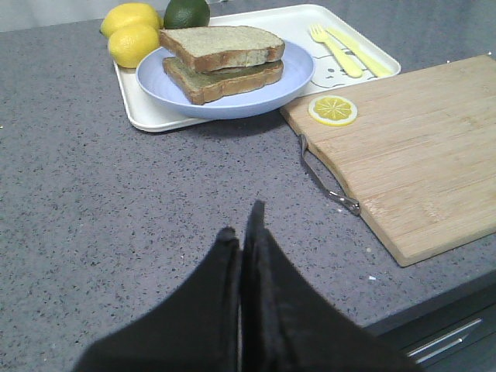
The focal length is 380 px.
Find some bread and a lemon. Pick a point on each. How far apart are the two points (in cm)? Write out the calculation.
Bread: at (209, 48), depth ≈ 43.6 cm
Lemon: at (331, 110), depth ≈ 44.6 cm
Offset in the image plane ≈ 15.7 cm
Depth offset = 44.6 − 43.6 = 1.0 cm
Straight-line distance = √(offset in the image plane² + depth offset²) = √(15.7² + 1.0²) = 15.7 cm
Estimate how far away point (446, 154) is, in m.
0.396
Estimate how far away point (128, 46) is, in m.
0.505
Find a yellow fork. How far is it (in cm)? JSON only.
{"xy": [319, 35], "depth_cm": 61.4}
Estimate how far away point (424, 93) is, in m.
0.479
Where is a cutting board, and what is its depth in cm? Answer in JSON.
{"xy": [415, 155], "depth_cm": 39.6}
